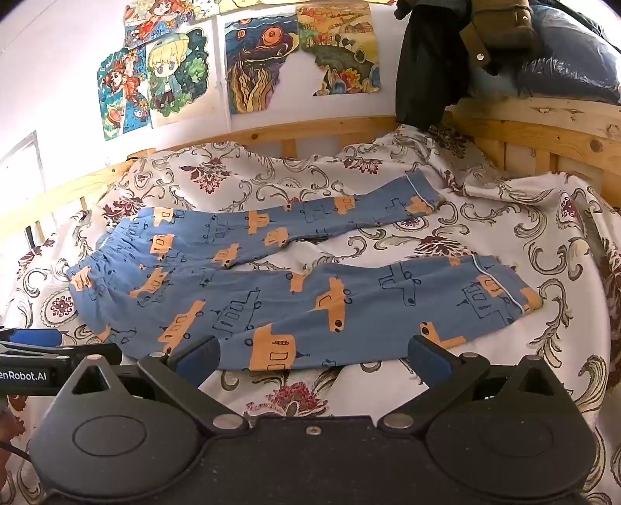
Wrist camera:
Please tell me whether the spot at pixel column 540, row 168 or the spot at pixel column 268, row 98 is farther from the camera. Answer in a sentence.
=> It would be the spot at pixel column 268, row 98.
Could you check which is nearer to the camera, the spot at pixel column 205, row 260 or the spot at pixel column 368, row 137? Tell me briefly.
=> Closer: the spot at pixel column 205, row 260
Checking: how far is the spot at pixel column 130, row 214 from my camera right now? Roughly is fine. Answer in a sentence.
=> Its depth is about 21 inches.
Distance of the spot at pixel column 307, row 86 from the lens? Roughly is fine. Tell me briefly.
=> 34 inches from the camera.
